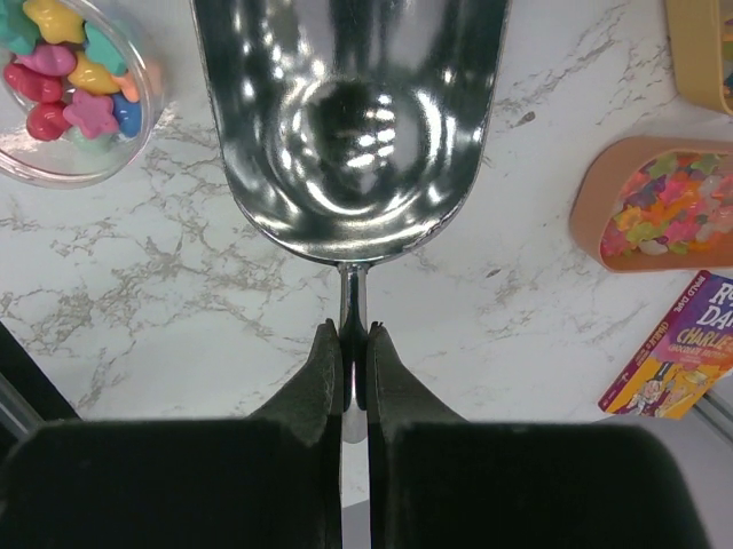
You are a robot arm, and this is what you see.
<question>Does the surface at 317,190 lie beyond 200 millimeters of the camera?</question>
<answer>No.</answer>
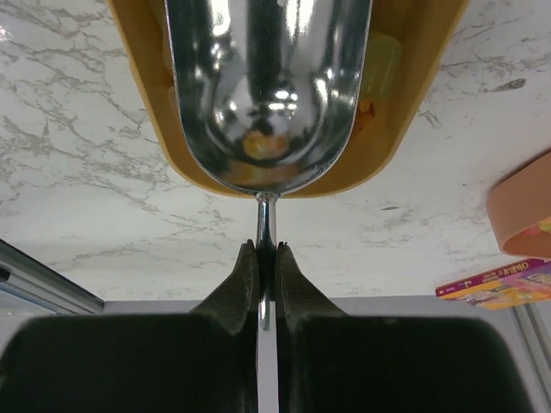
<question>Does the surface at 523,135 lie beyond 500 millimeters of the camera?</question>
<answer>No.</answer>
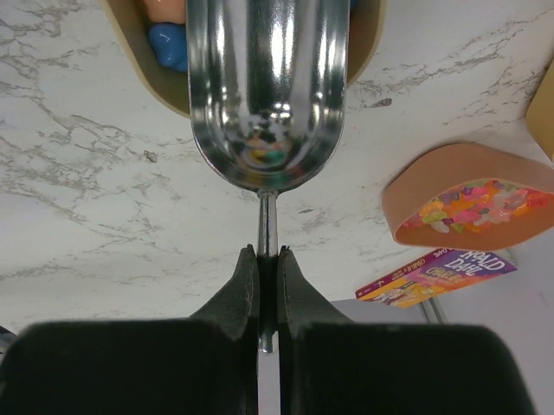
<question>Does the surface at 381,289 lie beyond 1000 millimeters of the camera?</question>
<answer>No.</answer>
